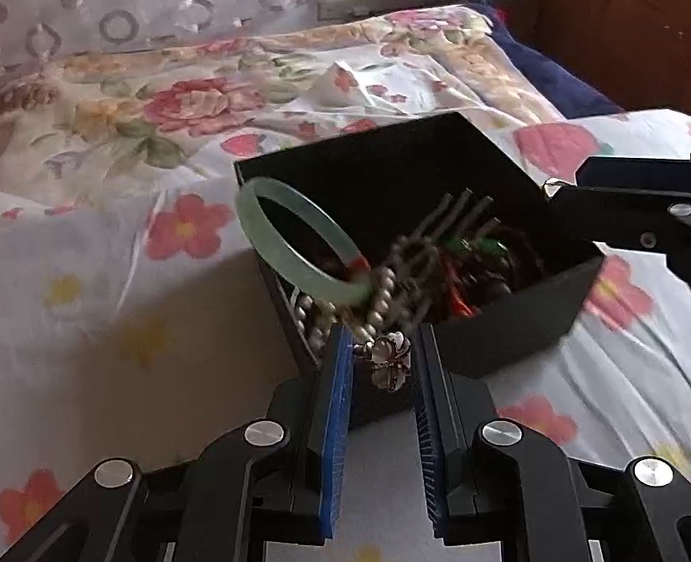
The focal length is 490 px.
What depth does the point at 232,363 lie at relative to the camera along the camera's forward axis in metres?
0.226

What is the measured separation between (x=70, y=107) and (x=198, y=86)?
0.299m

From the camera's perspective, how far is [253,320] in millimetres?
242

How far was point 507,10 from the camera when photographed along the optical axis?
1.584m

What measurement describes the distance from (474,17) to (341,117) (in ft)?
2.210

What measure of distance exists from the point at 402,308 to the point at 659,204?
0.119 metres

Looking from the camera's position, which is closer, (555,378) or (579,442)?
(579,442)

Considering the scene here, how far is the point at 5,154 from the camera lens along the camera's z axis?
0.783m

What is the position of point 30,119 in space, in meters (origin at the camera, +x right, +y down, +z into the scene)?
(-0.700, -0.323, 0.878)

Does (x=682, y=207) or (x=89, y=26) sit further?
(x=89, y=26)

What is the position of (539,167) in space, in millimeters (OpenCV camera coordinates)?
(136, -78, 322)

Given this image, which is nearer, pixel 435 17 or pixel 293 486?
pixel 293 486

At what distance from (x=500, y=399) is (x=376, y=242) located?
115mm

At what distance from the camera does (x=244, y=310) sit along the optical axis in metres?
0.246

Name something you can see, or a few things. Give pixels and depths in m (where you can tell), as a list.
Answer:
- green bangle (304, 248)
- black open box (511, 320): 0.183 m
- cluttered wooden cabinet (664, 14): 1.093 m
- small silvery earring (388, 361): 0.132 m

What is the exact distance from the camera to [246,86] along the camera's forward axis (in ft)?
3.287

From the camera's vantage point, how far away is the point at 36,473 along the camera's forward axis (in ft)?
0.596

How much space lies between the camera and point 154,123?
88.5cm
